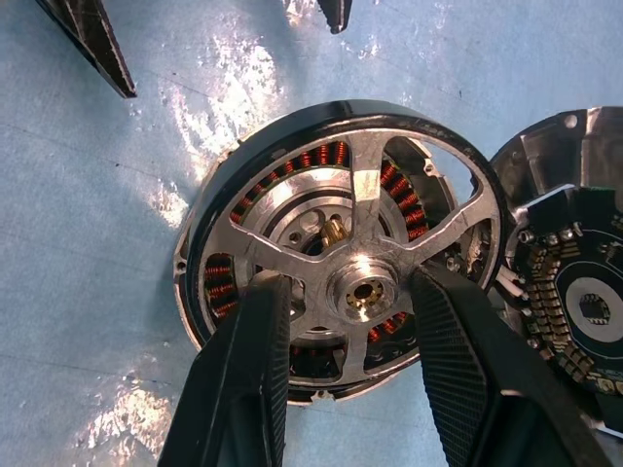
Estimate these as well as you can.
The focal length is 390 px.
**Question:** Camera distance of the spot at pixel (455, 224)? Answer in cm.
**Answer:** 9.5 cm

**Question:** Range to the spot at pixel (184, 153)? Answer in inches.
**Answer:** 5.8 in

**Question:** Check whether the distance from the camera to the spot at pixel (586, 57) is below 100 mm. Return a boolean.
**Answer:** false

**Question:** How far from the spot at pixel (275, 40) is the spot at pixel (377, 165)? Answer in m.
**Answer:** 0.105 m

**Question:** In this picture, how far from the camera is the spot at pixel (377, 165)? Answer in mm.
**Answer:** 83 mm

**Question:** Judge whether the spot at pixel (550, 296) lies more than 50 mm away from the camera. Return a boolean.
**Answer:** true

